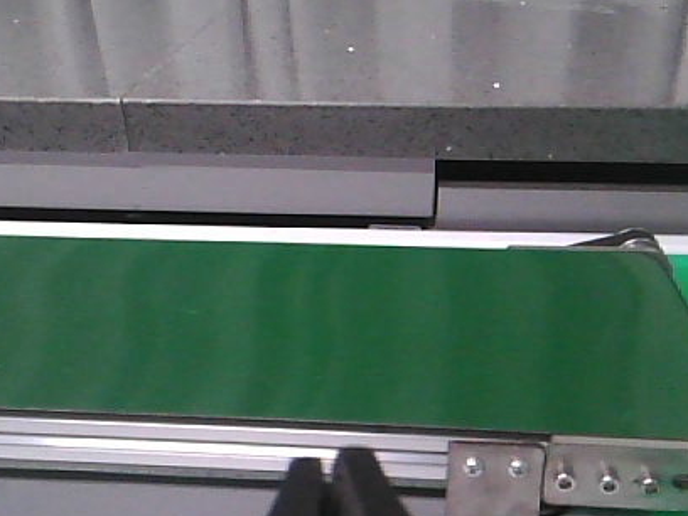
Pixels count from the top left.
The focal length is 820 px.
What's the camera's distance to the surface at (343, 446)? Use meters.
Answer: 0.296
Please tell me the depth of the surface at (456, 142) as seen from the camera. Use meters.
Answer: 0.565
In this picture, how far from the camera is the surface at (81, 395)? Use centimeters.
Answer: 31.6
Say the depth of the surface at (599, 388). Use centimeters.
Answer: 31.1
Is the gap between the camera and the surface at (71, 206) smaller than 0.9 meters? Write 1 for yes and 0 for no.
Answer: 1
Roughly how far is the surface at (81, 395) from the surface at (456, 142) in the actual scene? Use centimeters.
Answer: 33.2
